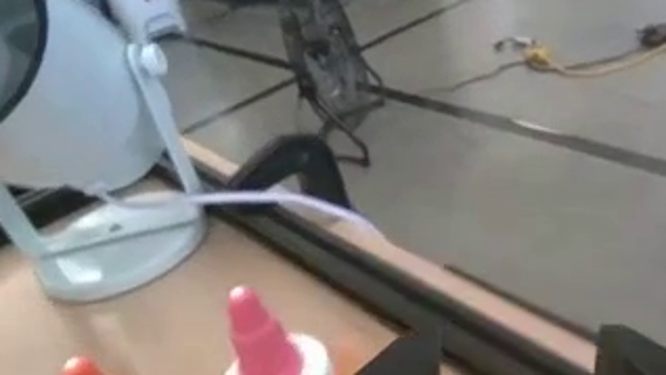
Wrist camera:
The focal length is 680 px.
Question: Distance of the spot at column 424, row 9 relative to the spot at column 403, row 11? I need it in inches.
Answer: 4.6 inches

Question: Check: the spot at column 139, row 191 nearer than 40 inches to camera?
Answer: yes

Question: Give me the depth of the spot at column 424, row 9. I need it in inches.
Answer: 145.5 inches

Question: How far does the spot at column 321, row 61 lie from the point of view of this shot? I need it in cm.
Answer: 249.4 centimetres

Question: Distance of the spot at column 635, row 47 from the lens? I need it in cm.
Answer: 257.2 centimetres

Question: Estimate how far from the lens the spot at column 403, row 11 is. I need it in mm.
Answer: 3738 millimetres

